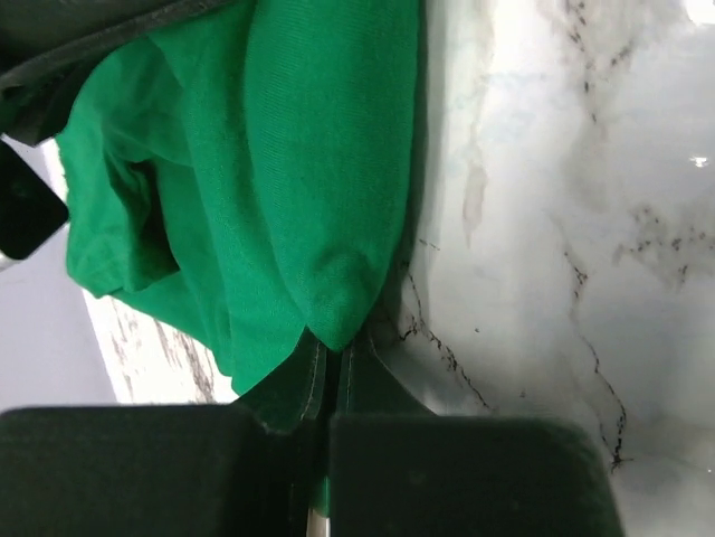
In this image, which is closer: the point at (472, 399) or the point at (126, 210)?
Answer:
It's the point at (472, 399).
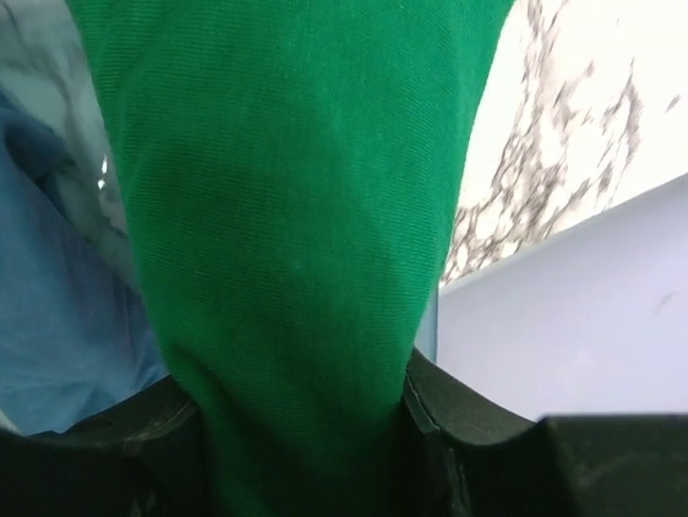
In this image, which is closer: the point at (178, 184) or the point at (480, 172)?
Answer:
It's the point at (178, 184).
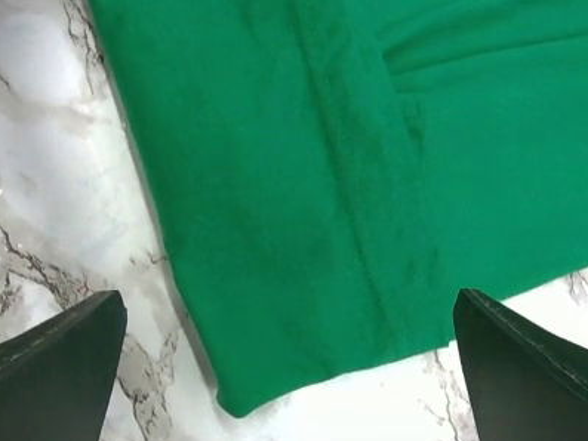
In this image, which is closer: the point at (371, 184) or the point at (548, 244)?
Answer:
It's the point at (371, 184).
